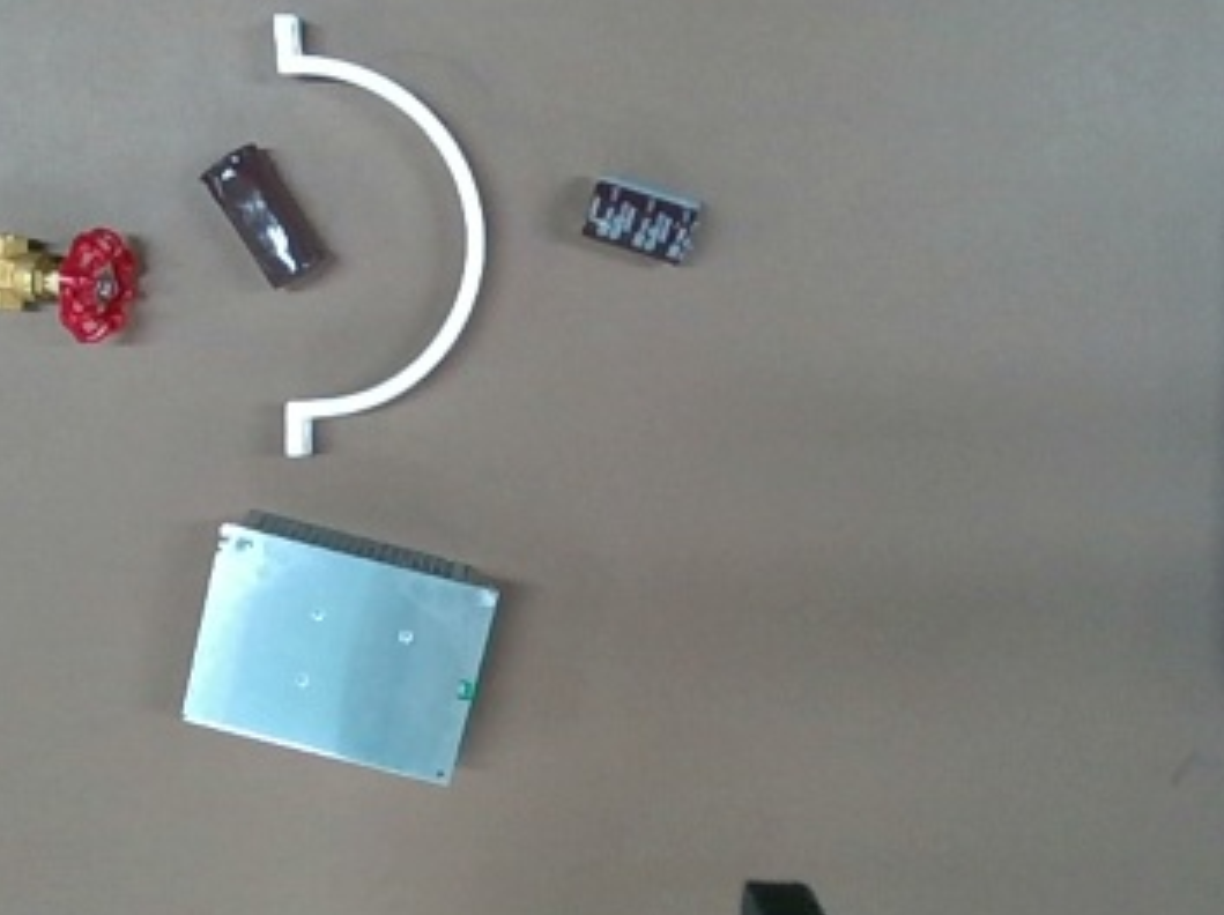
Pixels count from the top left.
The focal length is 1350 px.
Query: Does the metal box @ x=341, y=642 measure narrower than 30 cm?
Result: yep
Query: Is the white curved strip @ x=303, y=414 down or up from the metal box @ x=341, y=642 as it appears in the image?
Result: up
Query: Please say which way the white curved strip @ x=303, y=414 must be moved horizontally for it to be centred in this photo.
Result: right
